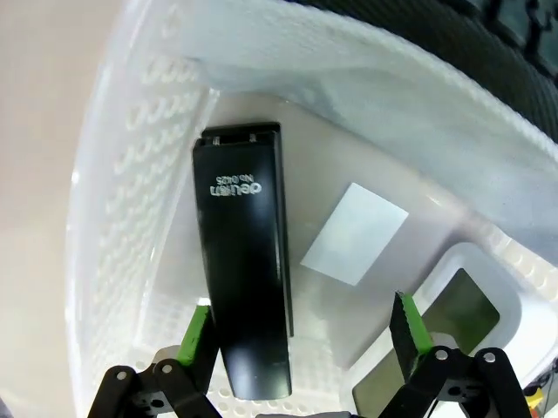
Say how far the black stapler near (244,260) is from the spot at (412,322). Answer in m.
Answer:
0.073 meters.
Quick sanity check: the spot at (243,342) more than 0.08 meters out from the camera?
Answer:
Yes.
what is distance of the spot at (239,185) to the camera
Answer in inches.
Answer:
4.0 inches.
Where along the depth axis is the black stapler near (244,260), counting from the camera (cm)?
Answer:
11.0 centimeters.
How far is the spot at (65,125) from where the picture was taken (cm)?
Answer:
12.3 centimeters.
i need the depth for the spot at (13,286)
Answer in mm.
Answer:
140 millimeters.
